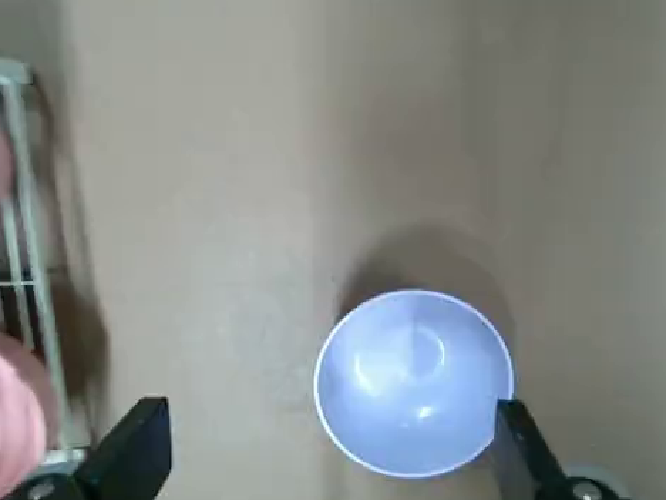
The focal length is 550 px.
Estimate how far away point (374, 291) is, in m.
0.420
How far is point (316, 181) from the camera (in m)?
0.408
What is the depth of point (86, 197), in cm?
40.9
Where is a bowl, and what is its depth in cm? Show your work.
Location: (414, 371)
Endpoints: (370, 467), (454, 298)
Apparent size = √((454 - 370)² + (467 - 298)²) = 189 px
Actual size ≈ 13.4 cm
Depth = focal length · actual size / apparent size = 550 · 13.4 / 189 = 39.0 cm
